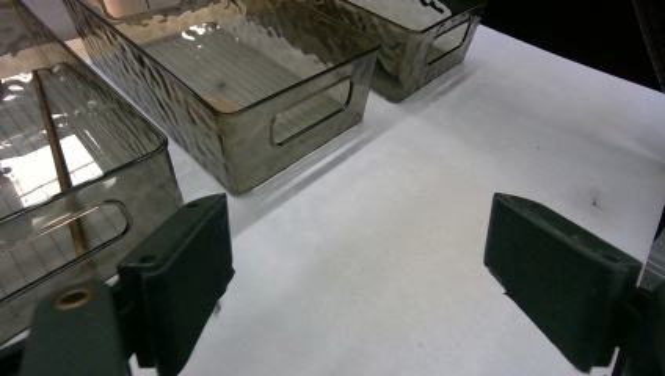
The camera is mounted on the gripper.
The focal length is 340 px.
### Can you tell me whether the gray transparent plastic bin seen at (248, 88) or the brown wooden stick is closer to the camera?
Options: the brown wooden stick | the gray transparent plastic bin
the brown wooden stick

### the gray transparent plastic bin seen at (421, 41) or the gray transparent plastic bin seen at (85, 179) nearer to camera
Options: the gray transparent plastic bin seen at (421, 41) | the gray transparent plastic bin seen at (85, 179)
the gray transparent plastic bin seen at (85, 179)

